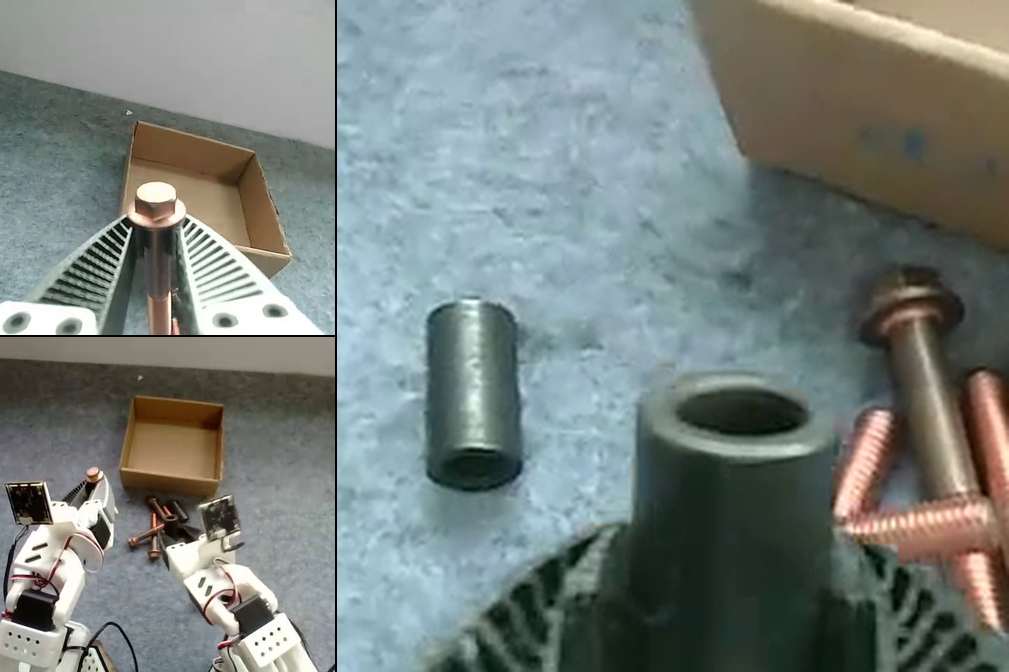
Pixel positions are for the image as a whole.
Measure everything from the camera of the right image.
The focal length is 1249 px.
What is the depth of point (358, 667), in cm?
22.7
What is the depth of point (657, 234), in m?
0.267
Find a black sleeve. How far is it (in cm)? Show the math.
Position in the image: (721, 506)
Edge pixels: (630, 578), (824, 590)
Span in the image = √((824 - 630)² + (590 - 578)²) = 194 px
Physical span ≈ 1.7 cm
Distance from the camera = focal length · physical span / span in the image = 1249 · 1.7 / 194 = 10.9 cm
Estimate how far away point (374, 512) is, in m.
0.244
